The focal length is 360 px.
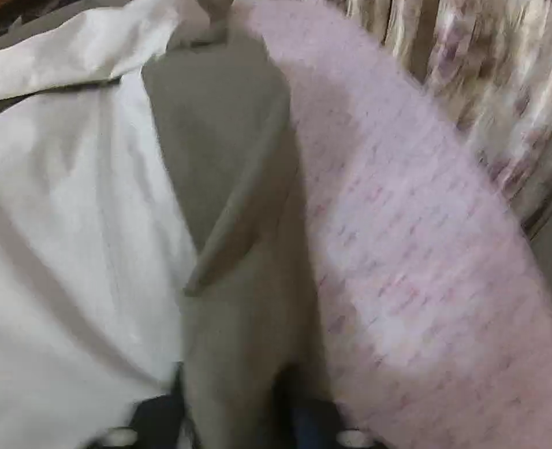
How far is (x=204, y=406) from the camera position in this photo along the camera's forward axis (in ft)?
0.321

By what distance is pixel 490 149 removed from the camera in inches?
23.18

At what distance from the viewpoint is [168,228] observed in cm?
15.4

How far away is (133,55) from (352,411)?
0.257 metres

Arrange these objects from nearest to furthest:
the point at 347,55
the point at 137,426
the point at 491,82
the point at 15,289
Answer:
the point at 137,426 < the point at 15,289 < the point at 347,55 < the point at 491,82

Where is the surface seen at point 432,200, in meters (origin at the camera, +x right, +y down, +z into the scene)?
(0.083, -0.015, 0.176)

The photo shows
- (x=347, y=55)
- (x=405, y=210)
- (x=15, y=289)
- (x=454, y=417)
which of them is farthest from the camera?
(x=347, y=55)

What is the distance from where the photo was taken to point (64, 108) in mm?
210

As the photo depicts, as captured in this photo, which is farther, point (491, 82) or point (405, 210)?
point (491, 82)

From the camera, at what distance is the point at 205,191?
142 millimetres

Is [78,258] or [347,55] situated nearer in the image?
[78,258]

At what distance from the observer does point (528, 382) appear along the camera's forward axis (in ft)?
0.373

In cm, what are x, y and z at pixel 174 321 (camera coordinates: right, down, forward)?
(-3.8, 3.6, 12.5)

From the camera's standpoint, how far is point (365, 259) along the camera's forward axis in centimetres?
14.9

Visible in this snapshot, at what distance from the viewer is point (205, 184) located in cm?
14.3

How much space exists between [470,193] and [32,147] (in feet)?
0.861

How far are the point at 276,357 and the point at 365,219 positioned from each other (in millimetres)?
80

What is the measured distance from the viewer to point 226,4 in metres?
0.355

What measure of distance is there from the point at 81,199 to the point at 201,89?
8.4cm

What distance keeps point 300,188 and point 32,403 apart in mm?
151

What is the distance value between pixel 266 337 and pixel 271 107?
10.3cm

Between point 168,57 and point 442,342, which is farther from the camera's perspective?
point 168,57

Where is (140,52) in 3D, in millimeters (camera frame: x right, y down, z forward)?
(-93, -129, 224)
